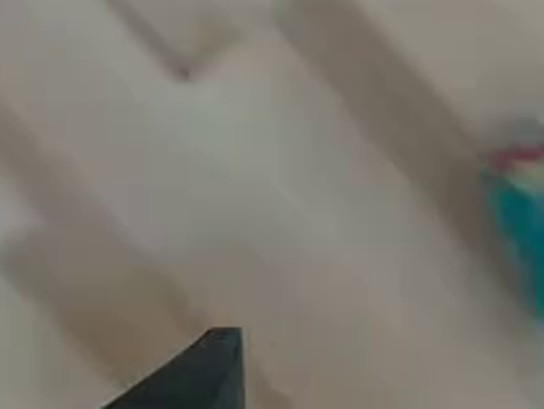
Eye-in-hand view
<question>Give me the range from the camera to the spot at pixel [95, 129]. Answer in centimeters.</question>
<answer>The depth is 19.6 centimetres.</answer>
<question>How far away does the spot at pixel [213, 272] sit from the point where this was shot? Answer in centimeters.</question>
<answer>19.4 centimetres.</answer>
<question>Between the spot at pixel [95, 129] and the spot at pixel [3, 6], how far is it? Answer in centimeters.</question>
<answer>Around 3.5 centimetres.</answer>
<question>How far does the spot at pixel [113, 231] sit from the spot at pixel [330, 16]? Answer in centimeters.</question>
<answer>Roughly 7.0 centimetres in a straight line.</answer>
